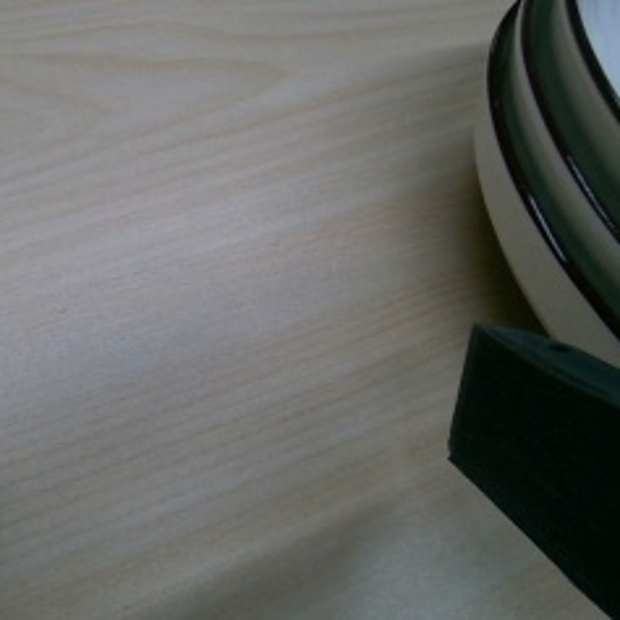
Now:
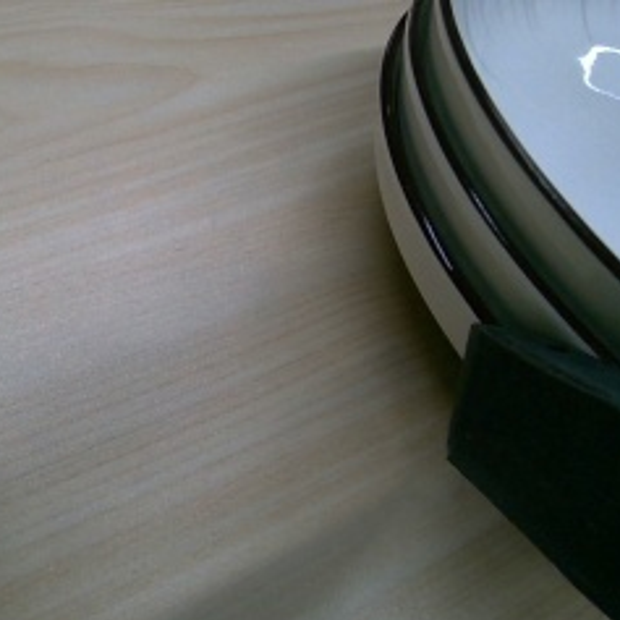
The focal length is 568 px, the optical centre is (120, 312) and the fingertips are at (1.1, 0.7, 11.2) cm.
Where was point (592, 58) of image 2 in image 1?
out of view
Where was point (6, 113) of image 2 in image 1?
[98, 106]
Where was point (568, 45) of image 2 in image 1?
out of view
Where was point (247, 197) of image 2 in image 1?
[339, 193]
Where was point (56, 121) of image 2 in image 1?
[147, 115]
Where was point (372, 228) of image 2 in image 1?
[468, 227]
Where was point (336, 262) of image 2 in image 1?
[428, 261]
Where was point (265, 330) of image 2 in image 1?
[357, 327]
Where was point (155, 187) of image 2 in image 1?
[245, 181]
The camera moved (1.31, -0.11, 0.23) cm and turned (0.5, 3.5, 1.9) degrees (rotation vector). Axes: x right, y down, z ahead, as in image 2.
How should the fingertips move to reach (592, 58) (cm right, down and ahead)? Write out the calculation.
Same point in image 1: out of view, so can't triangulate
Estimated depth ≈ 16.0 cm
Right of the camera = (x - centre x) × depth / focal length = (592 - 120) × 16.0 / 568 = 13.3 cm
Down from the camera = (y - centre y) × depth / focal length = (58 - 312) × 16.0 / 568 = -7.2 cm
From the fingertips = (right, down, depth) - fingertips = (13.3, -7.2, 16.0) - (1.1, 0.7, 11.2) = (12.2, -7.9, 4.8) cm
Would the fingertips close on that exact spot? no
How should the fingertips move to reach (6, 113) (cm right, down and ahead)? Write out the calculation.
Same point in image 1: (98, 106)
Lens distortion: small
Corrected for the turn = (98, 106) rotated by (-0.5, -3.5, -1.9) degrees = (56, 112)
Parallax in x = 56 - 6 = 50 px
Pixels from centre = 56 - 120 = -64 px
Depth = (focal length × move right - pixels from centre × move ahead) / parallax = (568 × 1.31 - (-64) × 0.23) / 50 = (744.08 - (-14.72)) / 50 = 758.8 / 50 = 15.2 cm
Right of the camera = (x - centre x) × depth / focal length = (6 - 120) × 15.2 / 568 = -3.1 cm
Down from the camera = (y - centre y) × depth / focal length = (113 - 312) × 15.2 / 568 = -5.3 cm
From the fingertips = (right, down, depth) - fingertips = (-3.1, -5.3, 15.2) - (1.1, 0.7, 11.2) = (-4.2, -6.0, 4.0) cm
Would the fingertips close on that exact spot? no
